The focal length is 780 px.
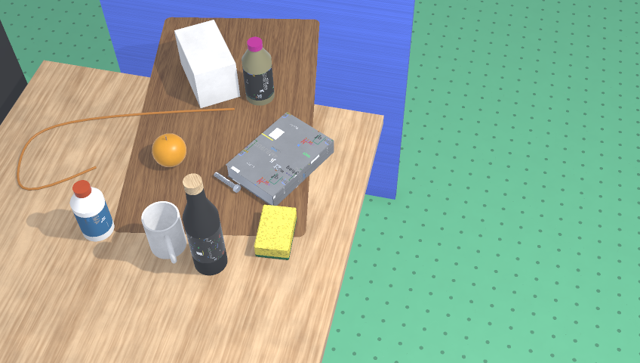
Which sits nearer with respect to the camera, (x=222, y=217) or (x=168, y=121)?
(x=222, y=217)

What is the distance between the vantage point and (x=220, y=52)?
1.61m

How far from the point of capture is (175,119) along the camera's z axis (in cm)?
162.2

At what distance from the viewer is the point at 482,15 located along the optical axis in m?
2.83

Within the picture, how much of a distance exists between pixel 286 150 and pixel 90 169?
1.273 feet

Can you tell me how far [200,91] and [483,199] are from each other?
3.418ft

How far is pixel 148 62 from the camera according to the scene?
2.11 meters

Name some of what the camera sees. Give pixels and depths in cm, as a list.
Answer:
- mug [168, 237]: 134.7 cm
- box [207, 63]: 158.5 cm
- book [280, 159]: 150.5 cm
- bottle [257, 73]: 157.2 cm

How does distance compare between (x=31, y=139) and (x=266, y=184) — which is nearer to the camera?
(x=266, y=184)

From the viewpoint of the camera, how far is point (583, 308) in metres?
2.08

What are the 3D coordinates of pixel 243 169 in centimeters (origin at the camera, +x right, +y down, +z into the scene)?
(-14.6, -2.2, 149.0)

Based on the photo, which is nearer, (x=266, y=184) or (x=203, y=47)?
(x=266, y=184)

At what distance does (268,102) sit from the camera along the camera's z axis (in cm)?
164.4

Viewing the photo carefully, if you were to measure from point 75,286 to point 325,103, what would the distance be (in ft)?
2.99

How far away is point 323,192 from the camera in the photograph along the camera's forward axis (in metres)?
1.50

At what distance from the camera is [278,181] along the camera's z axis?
4.827 ft

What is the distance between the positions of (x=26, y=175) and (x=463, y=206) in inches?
49.45

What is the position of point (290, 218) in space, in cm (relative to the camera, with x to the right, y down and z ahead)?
(-5.4, 6.8, 141.9)
